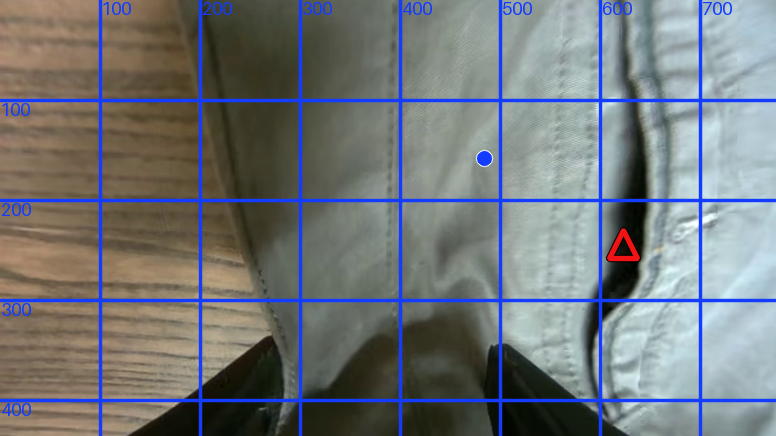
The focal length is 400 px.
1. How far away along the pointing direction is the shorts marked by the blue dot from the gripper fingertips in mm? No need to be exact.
About 32 mm, forward only.
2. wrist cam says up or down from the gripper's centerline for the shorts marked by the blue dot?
Shift up.
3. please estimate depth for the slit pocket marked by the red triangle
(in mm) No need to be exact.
117 mm, roughly.
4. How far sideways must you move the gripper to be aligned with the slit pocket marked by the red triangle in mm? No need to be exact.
From here, 71 mm to the right.
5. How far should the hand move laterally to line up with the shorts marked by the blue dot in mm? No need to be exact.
26 mm to the right to line up with the shorts marked by the blue dot.
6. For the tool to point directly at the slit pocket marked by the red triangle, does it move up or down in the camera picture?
That's a move up.
